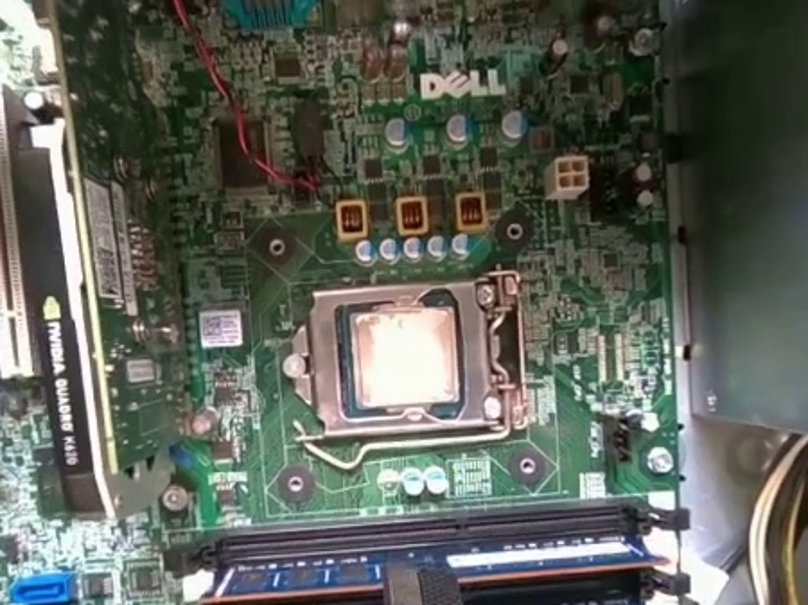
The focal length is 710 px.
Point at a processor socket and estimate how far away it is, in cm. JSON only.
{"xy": [395, 359], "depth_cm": 22.1}
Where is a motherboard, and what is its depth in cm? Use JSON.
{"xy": [313, 261], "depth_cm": 22.3}
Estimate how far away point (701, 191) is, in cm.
22.3
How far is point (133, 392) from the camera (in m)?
0.17
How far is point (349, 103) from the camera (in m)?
0.22
